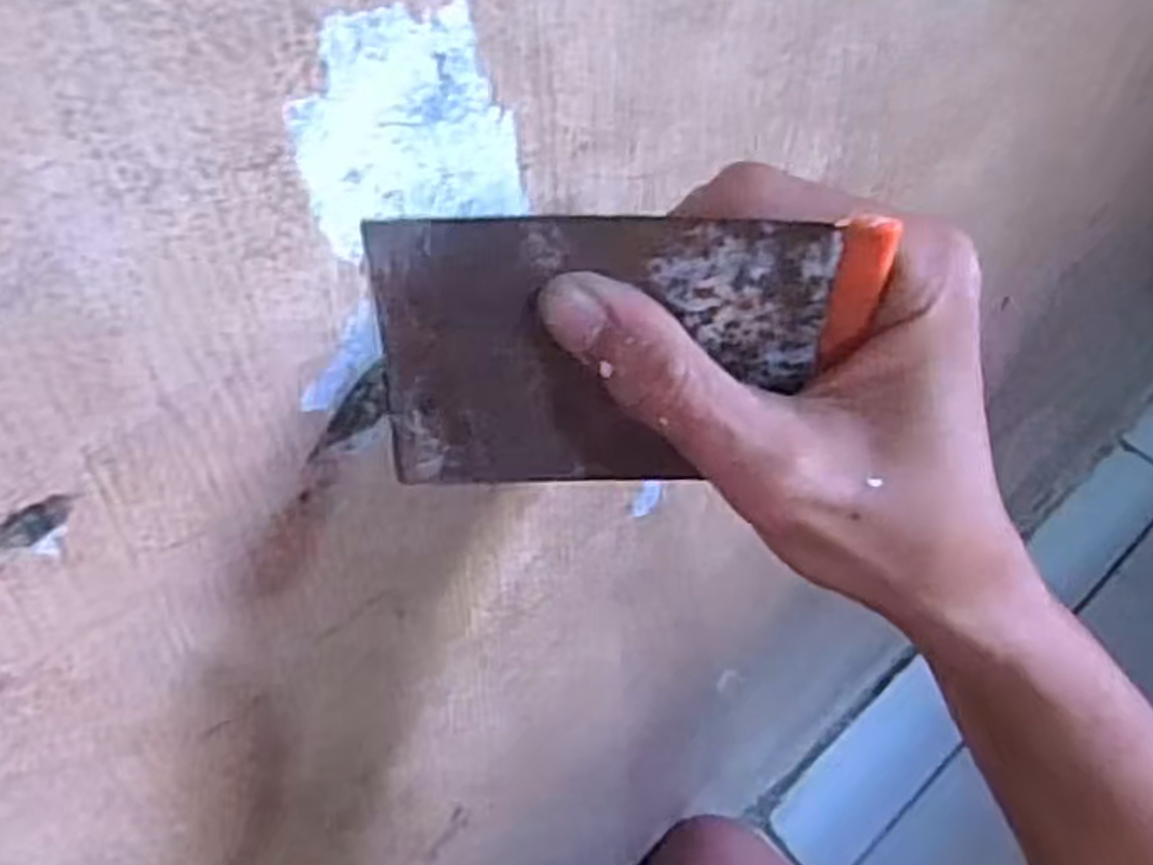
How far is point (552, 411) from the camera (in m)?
0.228
